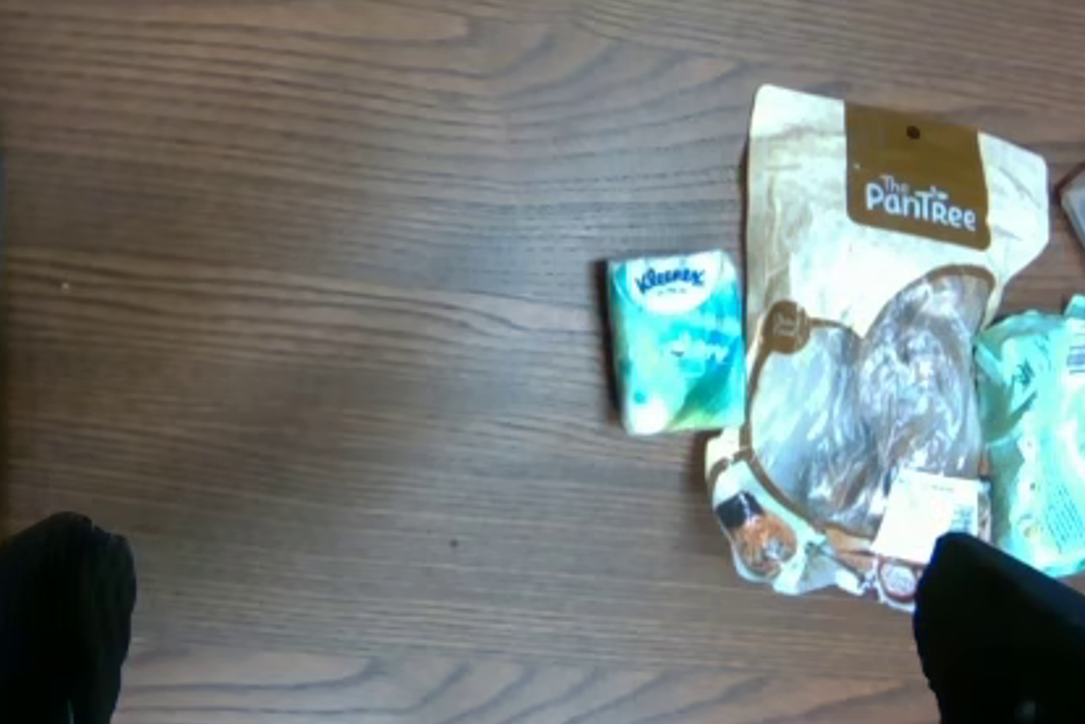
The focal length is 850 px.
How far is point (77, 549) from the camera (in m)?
0.089
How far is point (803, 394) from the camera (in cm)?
37.7
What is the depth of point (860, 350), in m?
0.377
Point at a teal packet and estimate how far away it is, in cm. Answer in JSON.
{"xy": [1067, 497], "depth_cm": 38.9}
